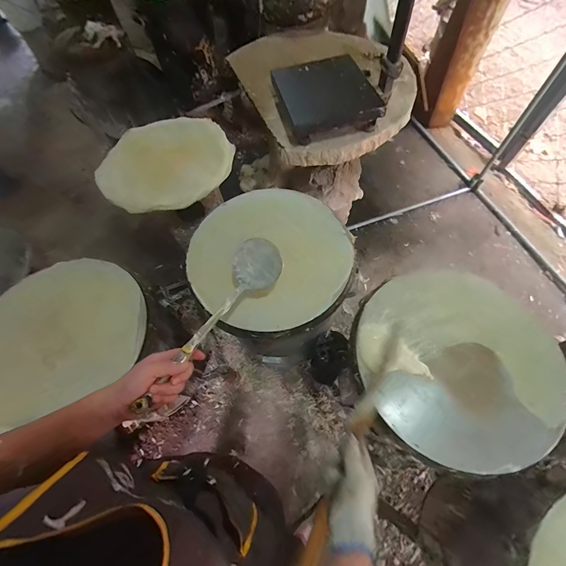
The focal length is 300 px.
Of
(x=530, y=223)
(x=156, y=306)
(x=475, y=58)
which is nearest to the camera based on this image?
(x=156, y=306)

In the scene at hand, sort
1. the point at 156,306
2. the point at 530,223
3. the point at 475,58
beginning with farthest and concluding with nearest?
the point at 475,58, the point at 530,223, the point at 156,306

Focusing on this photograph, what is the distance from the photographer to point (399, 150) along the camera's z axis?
82.12 inches

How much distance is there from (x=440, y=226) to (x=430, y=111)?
1.062m

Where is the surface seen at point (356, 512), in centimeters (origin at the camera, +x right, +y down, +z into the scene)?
(10.7, 33.2, 42.8)

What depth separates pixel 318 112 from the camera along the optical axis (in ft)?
3.888

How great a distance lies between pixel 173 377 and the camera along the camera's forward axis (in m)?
0.424

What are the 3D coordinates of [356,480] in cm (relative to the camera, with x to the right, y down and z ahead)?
(11.3, 30.0, 45.1)

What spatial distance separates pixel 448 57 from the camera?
79.29 inches

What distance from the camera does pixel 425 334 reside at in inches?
23.88

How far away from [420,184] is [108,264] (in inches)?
74.76

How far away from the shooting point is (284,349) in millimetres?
902

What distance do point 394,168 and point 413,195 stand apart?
260 mm

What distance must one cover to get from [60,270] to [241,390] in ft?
2.910

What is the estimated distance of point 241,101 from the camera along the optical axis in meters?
2.270

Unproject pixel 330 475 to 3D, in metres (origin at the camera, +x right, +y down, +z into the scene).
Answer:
(0.074, 0.300, 0.462)

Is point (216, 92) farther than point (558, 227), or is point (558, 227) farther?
point (216, 92)

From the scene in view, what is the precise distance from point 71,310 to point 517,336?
1080 millimetres

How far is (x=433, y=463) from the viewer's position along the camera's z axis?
527 millimetres

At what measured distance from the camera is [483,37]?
1.863m

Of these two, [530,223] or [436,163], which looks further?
[436,163]

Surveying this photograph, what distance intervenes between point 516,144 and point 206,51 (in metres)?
2.141

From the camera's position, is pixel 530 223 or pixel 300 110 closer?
pixel 300 110
